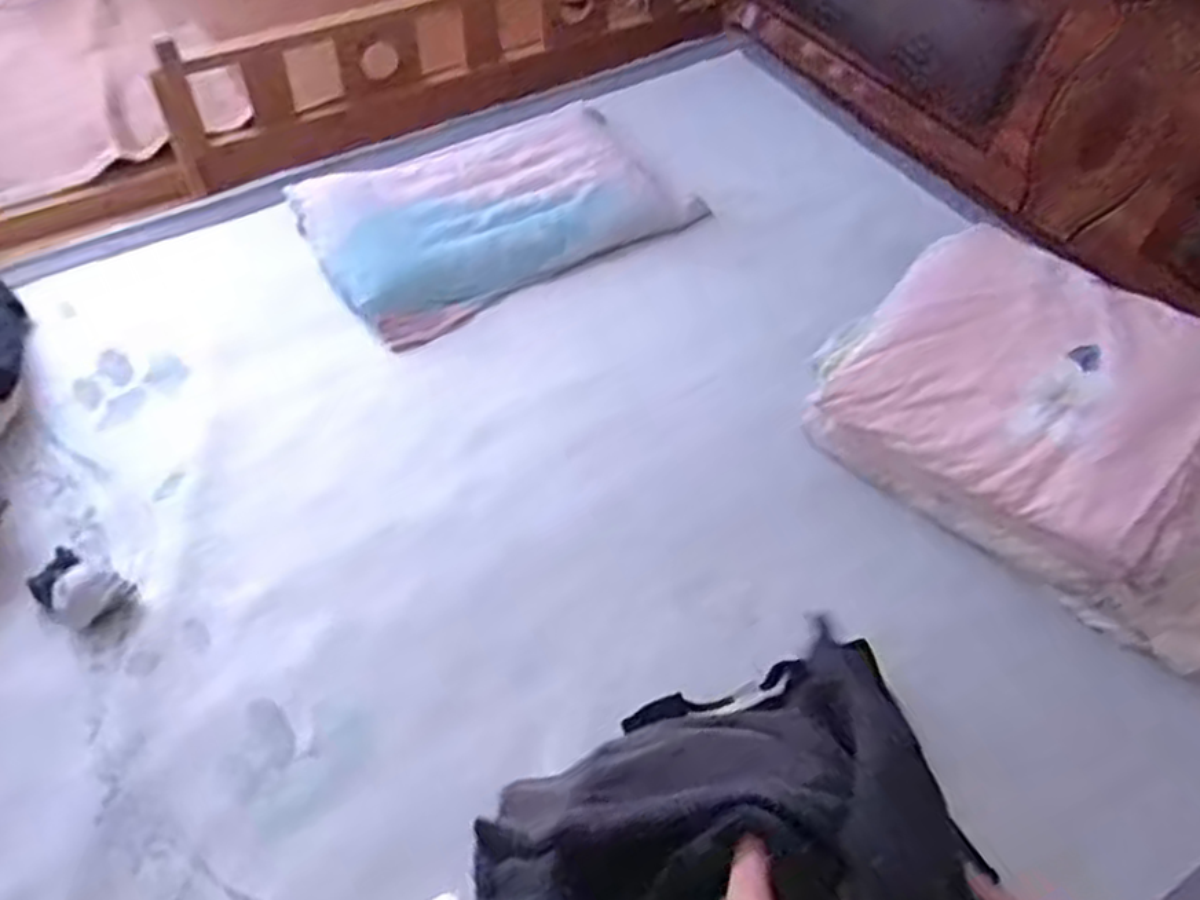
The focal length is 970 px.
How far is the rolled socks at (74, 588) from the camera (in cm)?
119.1
